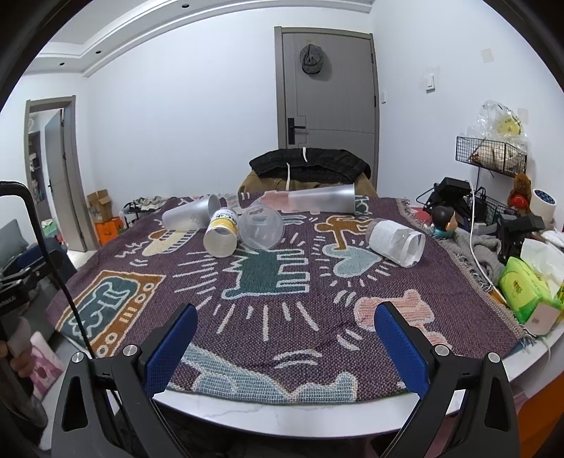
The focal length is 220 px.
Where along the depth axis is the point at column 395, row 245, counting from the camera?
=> ~33.2cm.
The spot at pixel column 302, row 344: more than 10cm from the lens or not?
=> Yes.
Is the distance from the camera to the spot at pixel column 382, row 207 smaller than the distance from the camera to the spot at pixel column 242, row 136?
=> Yes.
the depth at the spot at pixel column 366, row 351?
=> ~20.4cm.
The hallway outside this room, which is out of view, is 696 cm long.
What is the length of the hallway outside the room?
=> The hallway is 696 cm long.
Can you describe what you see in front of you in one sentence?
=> I see a table covered with a dark patterned cloth, with several cups and cylindrical containers lying on it, in a white-walled room with a grey door at the back.
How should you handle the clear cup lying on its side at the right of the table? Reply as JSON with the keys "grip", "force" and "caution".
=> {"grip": "close the jaws across opposite sides of the cup's body", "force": "gentle", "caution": "it may roll or be fragile, so approach slowly and avoid bumping it"}
